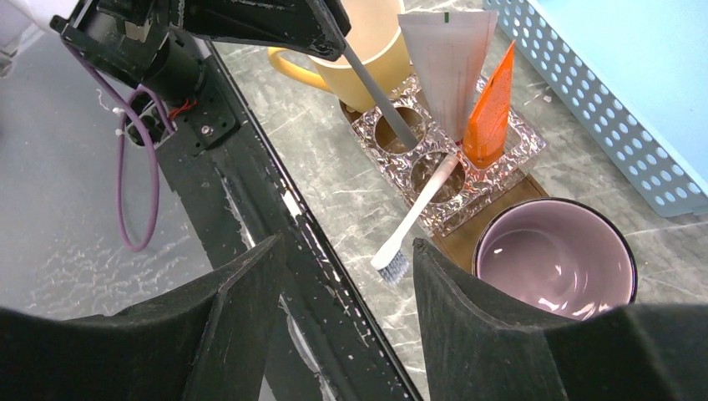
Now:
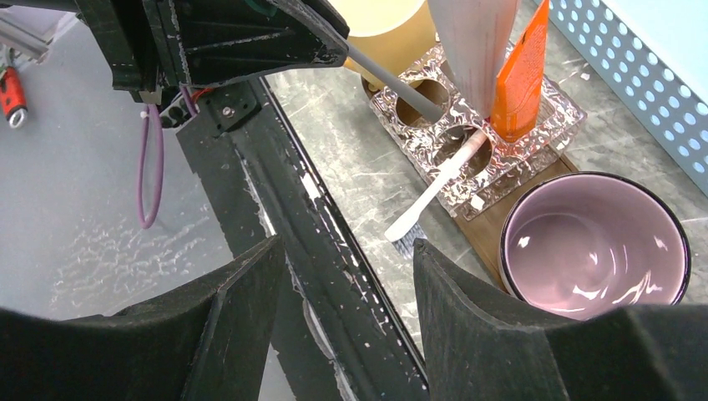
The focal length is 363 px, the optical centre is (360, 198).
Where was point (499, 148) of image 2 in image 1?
[471, 173]
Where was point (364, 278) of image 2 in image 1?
[346, 293]
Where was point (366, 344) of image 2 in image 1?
[350, 356]
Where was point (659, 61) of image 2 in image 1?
[609, 92]
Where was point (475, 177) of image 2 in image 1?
[450, 201]
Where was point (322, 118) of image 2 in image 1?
[301, 136]
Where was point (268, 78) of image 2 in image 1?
[246, 95]
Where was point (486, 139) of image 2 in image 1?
[458, 163]
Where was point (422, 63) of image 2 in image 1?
[399, 92]
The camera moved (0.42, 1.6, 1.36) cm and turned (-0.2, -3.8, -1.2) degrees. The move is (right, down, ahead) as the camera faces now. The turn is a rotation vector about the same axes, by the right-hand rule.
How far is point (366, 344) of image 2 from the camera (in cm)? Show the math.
In image 1: (350, 356)
Lens distortion: small
With the camera's turn undone = (350, 356) rotated by (0.2, 3.8, 1.2) degrees = (371, 355)
Parallax in y = 355 - 344 = 11 px
Pixels from centre = 355 - 198 = 157 px
Depth = (focal length · move down - pixels from centre · move ahead) / parallax = (363 · 1.6 - 157 · 1.36) / 11 = (580.8 - 213.52) / 11 = 367.28 / 11 = 33.4 cm
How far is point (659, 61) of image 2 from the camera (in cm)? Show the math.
In image 1: (609, 92)
Lens distortion: small
With the camera's turn undone = (609, 92) rotated by (0.2, 3.8, 1.2) degrees = (649, 91)
Parallax in y = 91 - 61 = 30 px
Pixels from centre = 91 - 198 = -107 px
Depth = (focal length · move down - pixels from centre · move ahead) / parallax = (363 · 1.6 - (-107) · 1.36) / 30 = (580.8 - (-145.52)) / 30 = 726.32 / 30 = 24.2 cm
